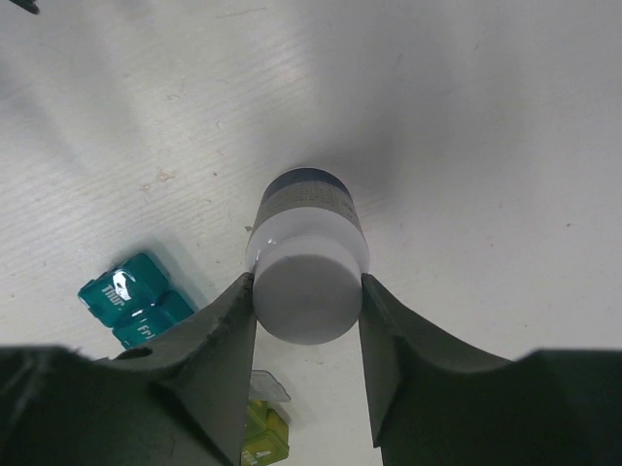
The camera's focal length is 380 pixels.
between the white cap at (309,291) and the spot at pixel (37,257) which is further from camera The spot at pixel (37,257).
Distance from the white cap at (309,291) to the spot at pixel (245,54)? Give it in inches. Approximately 4.7 inches.
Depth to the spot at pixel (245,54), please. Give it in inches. Approximately 7.0 inches.
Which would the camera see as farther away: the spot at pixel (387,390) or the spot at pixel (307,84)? The spot at pixel (307,84).
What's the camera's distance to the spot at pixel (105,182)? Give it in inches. Approximately 8.1 inches.
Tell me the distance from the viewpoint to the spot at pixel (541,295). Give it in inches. Approximately 9.0 inches.
